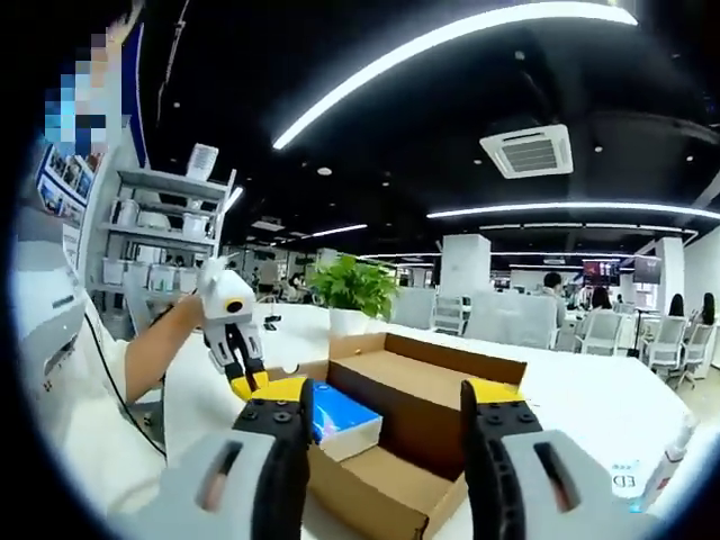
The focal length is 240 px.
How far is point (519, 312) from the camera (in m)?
1.025
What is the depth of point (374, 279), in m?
0.892
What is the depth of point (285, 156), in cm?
290.4
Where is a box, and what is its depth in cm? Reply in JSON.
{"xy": [416, 410], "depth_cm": 26.3}
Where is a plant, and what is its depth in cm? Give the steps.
Location: (349, 284)
Edges: (313, 275), (395, 295)
Size in pixels = sqrt((395 - 313)**2 + (295 - 275)**2) = 84 px
True size ~ 33.2 cm
Distance from the camera = focal length * true size / size in pixels = 240 * 33.2 / 84 = 94.9 cm
